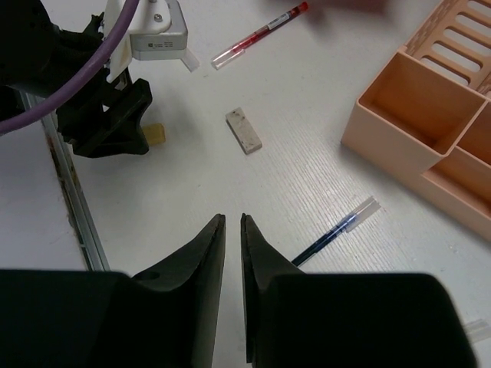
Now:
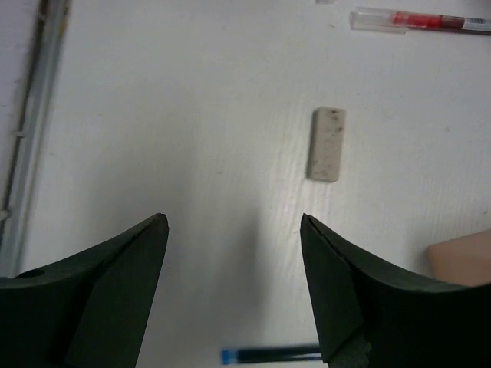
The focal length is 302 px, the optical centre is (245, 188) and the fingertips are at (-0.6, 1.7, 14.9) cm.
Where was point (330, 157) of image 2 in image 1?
[248, 134]
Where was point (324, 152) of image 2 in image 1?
[243, 134]
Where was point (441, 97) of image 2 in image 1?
[286, 66]
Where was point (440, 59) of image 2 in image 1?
[271, 49]
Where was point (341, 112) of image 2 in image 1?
[238, 109]
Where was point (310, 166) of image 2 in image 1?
[242, 146]
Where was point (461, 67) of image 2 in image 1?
[285, 45]
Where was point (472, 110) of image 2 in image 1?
[306, 60]
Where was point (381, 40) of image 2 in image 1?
[235, 63]
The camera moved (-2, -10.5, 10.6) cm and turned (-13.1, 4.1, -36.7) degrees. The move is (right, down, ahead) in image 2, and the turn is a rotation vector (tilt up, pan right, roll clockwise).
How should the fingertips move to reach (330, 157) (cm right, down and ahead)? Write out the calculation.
In image 1: (248, 134)
Lens distortion: small
Without the rotation = (248, 134) rotated by (13.1, -4.1, 36.7) degrees = (283, 70)
Disparity in y = 70 - 157 = -87 px
Pixels from centre = 70 - 188 = -118 px
Depth = (focal length * move down - pixels from centre * move ahead) / disparity = (302 * (-10.5) - (-118) * 10.6) / (-87) = (-3171 - (-1250.8)) / (-87) = -1920.2 / (-87) = 22.1 cm
Right of the camera = (x - centre x) * depth / focal length = (330 - 245) * 22.1 / 302 = 6.2 cm
Down from the camera = (y - centre y) * depth / focal length = (157 - 188) * 22.1 / 302 = -2.3 cm
Offset = (right, down, depth) - fingertips = (6.2, -2.3, 22.1) - (-0.6, 1.7, 14.9) = (6.8, -4.0, 7.2) cm
Would closing now pinch that exact spot? no
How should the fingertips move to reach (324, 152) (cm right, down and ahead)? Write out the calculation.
In image 1: (243, 134)
Lens distortion: small
Without the rotation = (243, 134) rotated by (13.1, -4.1, 36.7) degrees = (279, 67)
Disparity in y = 67 - 152 = -85 px
Pixels from centre = 67 - 188 = -121 px
Depth = (focal length * move down - pixels from centre * move ahead) / disparity = (302 * (-10.5) - (-121) * 10.6) / (-85) = (-3171 - (-1282.6)) / (-85) = -1888.4 / (-85) = 22.2 cm
Right of the camera = (x - centre x) * depth / focal length = (324 - 245) * 22.2 / 302 = 5.8 cm
Down from the camera = (y - centre y) * depth / focal length = (152 - 188) * 22.2 / 302 = -2.6 cm
Offset = (right, down, depth) - fingertips = (5.8, -2.6, 22.2) - (-0.6, 1.7, 14.9) = (6.4, -4.3, 7.3) cm
Would closing now pinch that exact spot? no
